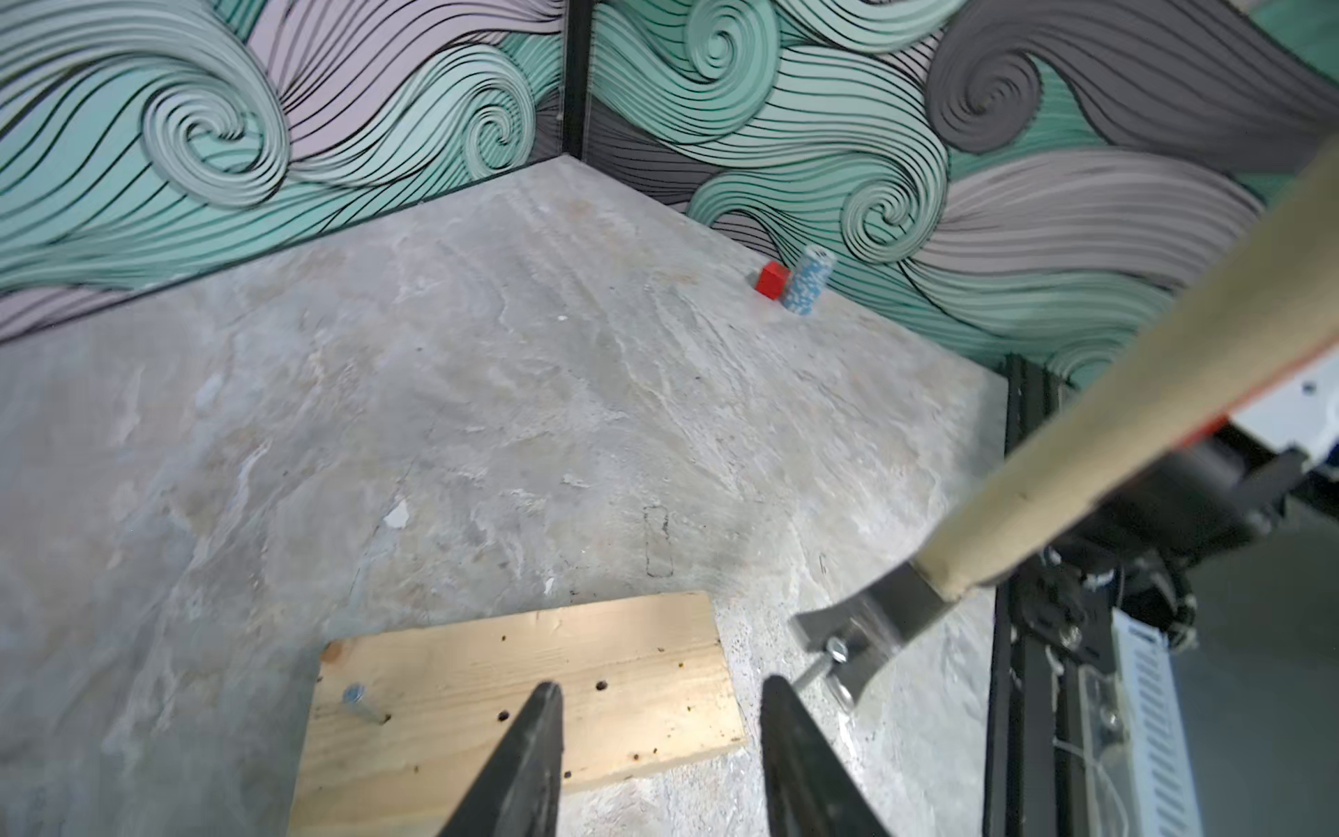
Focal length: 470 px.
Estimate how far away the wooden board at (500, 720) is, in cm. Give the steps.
Real size ≈ 20.2 cm
Edge pixels: (303, 749), (731, 687)
Apparent size = √((731 − 303)² + (749 − 687)²) = 432 px
Distance from the camera = focal length × real size / apparent size = 470 × 20.2 / 432 = 22.0 cm
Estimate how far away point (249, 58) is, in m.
0.42
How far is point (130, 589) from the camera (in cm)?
26.2
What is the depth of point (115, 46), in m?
0.35
